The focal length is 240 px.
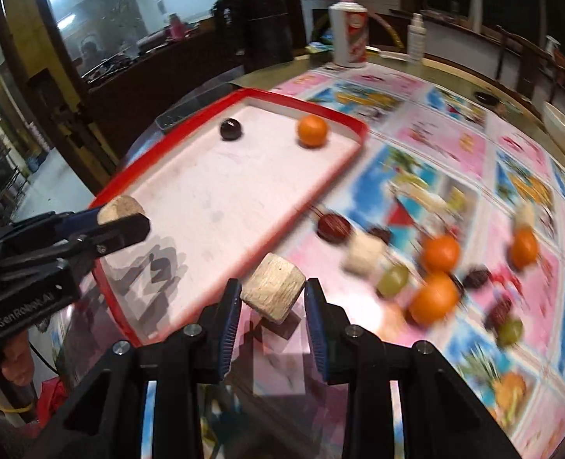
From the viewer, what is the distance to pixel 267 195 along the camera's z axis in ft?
0.732

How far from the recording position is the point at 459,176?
0.702 ft

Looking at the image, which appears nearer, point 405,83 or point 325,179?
point 325,179

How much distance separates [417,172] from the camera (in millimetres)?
224

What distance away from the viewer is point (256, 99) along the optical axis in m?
0.312

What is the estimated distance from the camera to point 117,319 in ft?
0.453

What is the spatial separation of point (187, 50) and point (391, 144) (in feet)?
4.120

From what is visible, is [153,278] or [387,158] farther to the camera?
[387,158]

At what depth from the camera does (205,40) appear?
0.955 metres

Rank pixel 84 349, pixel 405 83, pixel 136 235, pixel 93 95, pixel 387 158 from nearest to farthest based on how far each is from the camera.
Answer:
pixel 136 235
pixel 84 349
pixel 387 158
pixel 405 83
pixel 93 95

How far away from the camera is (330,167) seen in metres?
0.235

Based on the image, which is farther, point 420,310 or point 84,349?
point 84,349

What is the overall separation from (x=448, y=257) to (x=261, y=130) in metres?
0.251

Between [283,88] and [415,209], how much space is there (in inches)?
12.08

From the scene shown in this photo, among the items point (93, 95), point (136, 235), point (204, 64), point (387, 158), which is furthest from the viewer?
point (204, 64)

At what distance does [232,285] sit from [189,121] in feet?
0.840

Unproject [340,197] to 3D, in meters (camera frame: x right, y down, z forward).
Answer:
(0.054, -0.029, 0.216)

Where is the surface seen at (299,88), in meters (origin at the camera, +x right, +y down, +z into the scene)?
(0.032, -0.239, 0.359)

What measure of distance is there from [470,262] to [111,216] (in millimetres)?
277

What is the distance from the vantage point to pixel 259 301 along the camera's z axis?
10.5cm

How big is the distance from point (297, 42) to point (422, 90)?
1.505m

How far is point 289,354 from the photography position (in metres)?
0.147

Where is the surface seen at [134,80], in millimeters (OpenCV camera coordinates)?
(-721, -740, 844)
